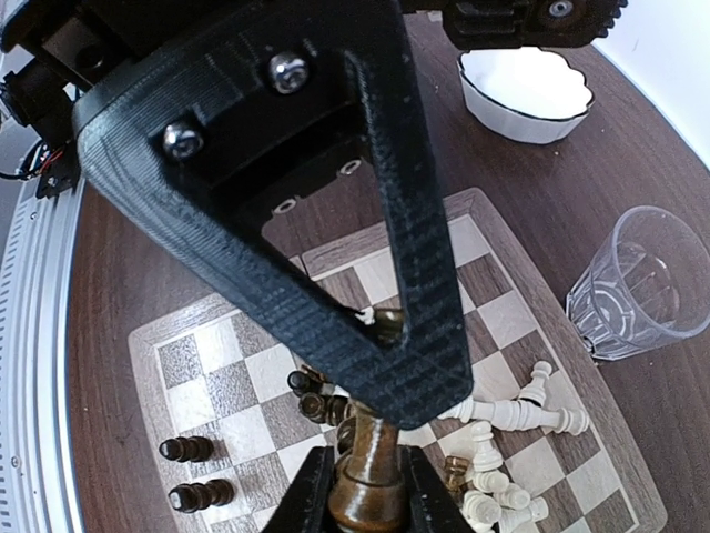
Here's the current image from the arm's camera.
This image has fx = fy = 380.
point x=338, y=234 or point x=577, y=128 in front: Point x=338, y=234
proximity winner point x=614, y=488 vs point x=316, y=112: Point x=316, y=112
3D distance between point x=372, y=287 and point x=316, y=112: 18.0 cm
farther one between point x=102, y=473 and point x=363, y=144: Point x=102, y=473
point x=614, y=488 distance from point x=363, y=144: 24.4 cm
